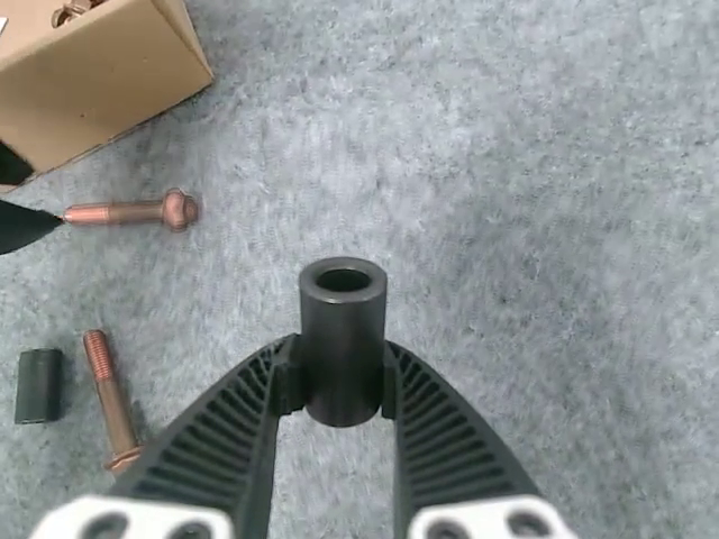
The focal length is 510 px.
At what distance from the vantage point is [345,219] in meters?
0.251

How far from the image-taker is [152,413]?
0.241 metres

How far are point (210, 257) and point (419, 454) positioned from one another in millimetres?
194

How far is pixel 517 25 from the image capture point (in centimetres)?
26.2

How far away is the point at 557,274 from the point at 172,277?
0.187 meters

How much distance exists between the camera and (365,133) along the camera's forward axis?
261mm

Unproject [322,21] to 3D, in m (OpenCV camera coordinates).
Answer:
(-0.027, -0.139, 0.284)

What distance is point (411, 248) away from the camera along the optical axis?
0.241 meters

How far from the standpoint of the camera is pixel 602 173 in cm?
23.5

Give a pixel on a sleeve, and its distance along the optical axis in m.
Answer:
(343, 326), 0.110 m

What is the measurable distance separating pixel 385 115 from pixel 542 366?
0.145 m

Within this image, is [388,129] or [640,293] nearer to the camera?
[640,293]

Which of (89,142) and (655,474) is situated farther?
(89,142)

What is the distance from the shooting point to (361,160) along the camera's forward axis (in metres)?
0.257

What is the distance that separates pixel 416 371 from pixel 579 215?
15.0 centimetres

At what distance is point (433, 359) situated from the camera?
0.226m

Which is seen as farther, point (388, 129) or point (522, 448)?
point (388, 129)

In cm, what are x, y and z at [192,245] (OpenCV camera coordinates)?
(-9.2, -1.3, 26.2)
